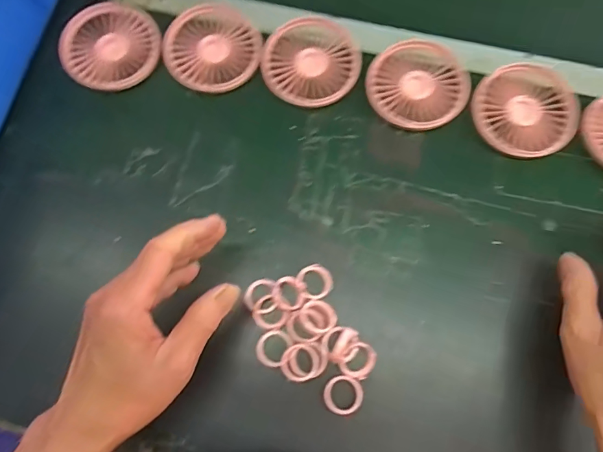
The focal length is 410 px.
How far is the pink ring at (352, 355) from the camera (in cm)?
32.1
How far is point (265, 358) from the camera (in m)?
0.33
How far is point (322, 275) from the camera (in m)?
0.34
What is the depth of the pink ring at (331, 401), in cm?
31.5
